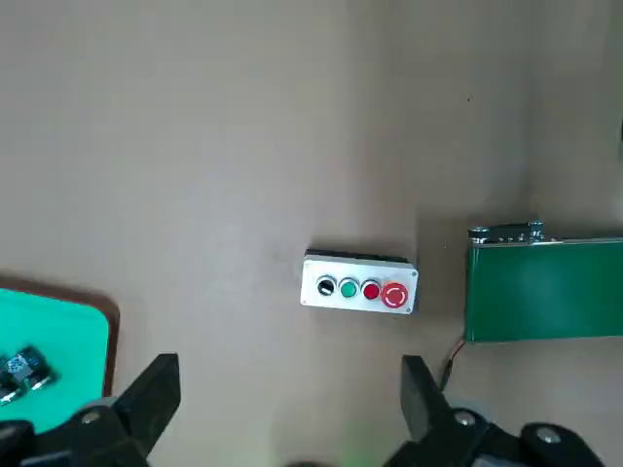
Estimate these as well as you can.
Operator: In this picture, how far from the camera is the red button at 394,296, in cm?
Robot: 54.6 centimetres
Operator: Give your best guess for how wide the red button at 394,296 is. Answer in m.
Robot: 0.038 metres
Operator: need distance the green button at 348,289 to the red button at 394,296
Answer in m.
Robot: 0.066 metres
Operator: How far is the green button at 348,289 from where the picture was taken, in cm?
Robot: 55.2 centimetres
